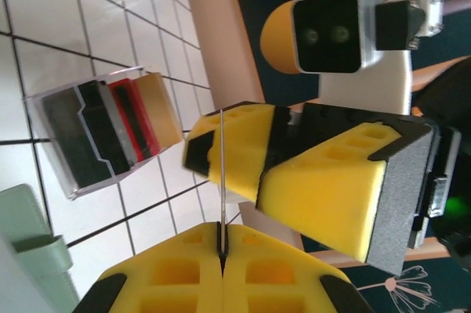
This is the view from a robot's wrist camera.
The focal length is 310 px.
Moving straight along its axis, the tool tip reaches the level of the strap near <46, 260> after 2.5 inches.
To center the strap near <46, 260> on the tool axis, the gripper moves 4.3 inches to the left and 3.4 inches down.
